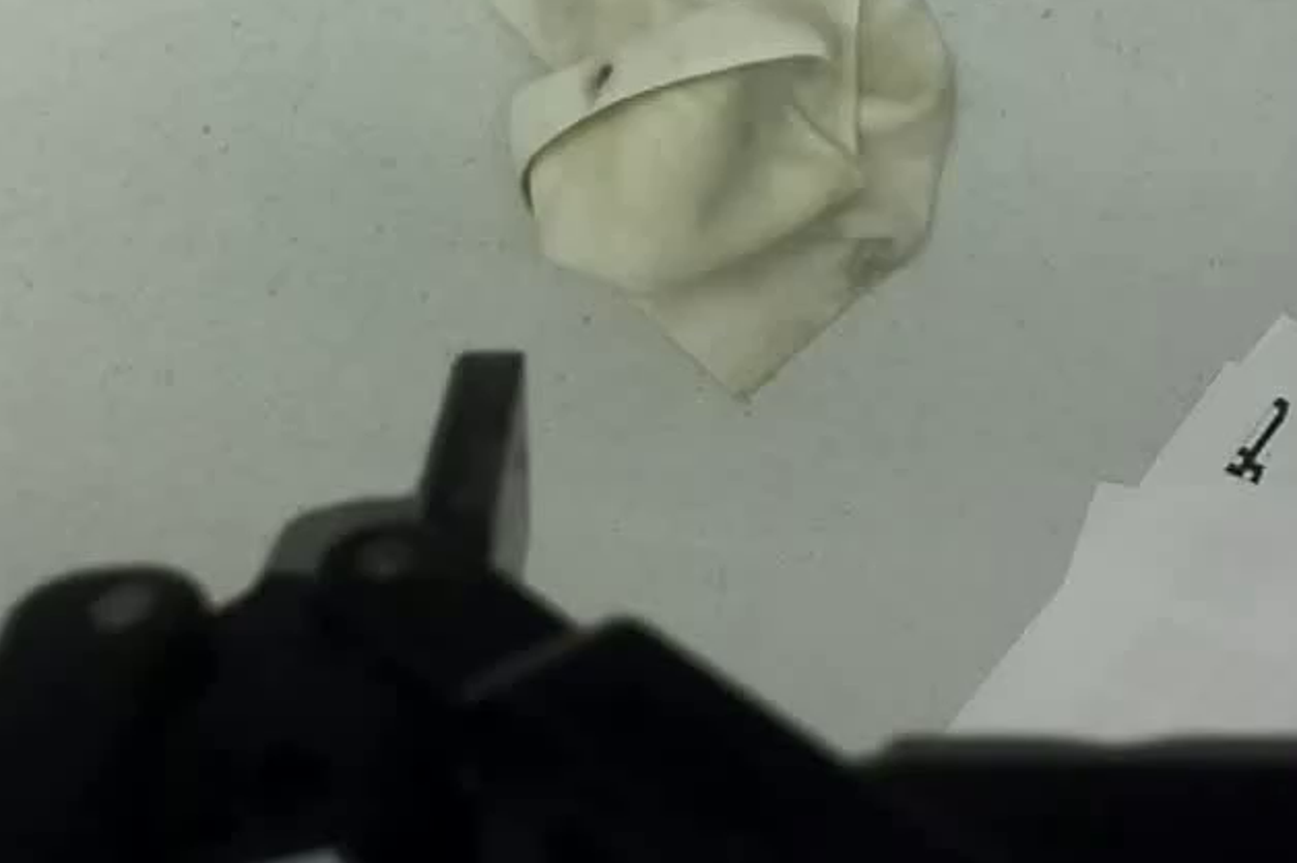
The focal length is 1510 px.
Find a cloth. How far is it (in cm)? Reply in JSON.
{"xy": [734, 108], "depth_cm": 51.3}
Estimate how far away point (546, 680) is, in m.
0.094
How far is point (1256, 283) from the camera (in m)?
0.620
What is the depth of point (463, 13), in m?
0.535
